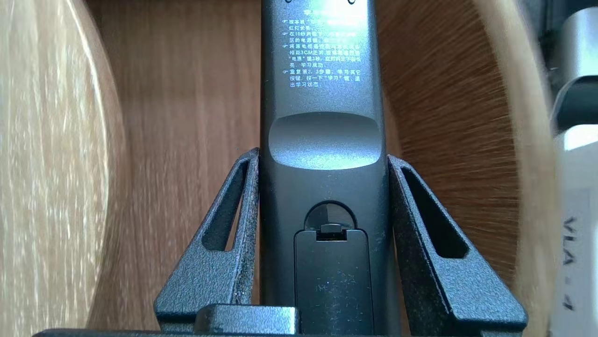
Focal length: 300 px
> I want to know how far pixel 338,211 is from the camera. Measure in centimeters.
8.6 centimeters.
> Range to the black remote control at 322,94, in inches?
3.6 inches.
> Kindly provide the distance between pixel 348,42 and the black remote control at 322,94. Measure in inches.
0.8 inches.
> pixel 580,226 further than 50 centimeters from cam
No.
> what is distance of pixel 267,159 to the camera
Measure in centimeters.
9.0 centimeters.
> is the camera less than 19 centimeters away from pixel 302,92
Yes.
